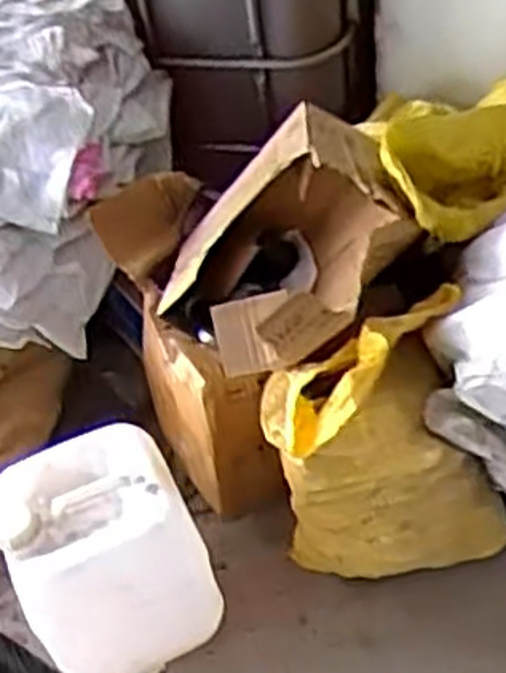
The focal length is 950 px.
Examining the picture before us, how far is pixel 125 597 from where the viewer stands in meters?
1.364

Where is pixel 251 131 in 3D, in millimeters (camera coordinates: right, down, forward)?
(-5, -374, 1797)

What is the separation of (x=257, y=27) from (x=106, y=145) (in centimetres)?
33.8

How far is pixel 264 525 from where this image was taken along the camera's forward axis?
5.533ft

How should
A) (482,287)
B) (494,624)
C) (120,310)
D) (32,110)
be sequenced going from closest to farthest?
(482,287) < (494,624) < (32,110) < (120,310)

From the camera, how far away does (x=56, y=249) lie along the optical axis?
1616mm

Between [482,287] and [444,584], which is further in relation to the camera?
[444,584]

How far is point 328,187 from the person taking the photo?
4.732 feet

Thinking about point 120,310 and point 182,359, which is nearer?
point 182,359

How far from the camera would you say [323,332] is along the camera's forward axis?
51.59 inches

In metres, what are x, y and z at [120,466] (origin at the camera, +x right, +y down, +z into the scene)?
(-0.188, 0.185, 1.331)

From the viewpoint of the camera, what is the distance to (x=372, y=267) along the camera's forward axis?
139.3 centimetres

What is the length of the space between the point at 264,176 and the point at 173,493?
477mm

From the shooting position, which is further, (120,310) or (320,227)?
(120,310)

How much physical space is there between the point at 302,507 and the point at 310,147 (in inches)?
21.44

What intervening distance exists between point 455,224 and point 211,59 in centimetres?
56.9

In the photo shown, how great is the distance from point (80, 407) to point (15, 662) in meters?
1.519

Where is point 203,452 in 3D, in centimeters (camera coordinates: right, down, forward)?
(-8.3, 19.5, 158.9)

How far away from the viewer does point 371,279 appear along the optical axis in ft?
4.670

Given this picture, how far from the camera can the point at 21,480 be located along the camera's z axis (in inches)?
52.10

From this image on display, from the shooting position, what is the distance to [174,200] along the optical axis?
5.276 ft

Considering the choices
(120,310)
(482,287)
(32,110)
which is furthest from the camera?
(120,310)

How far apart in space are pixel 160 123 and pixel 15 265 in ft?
1.193
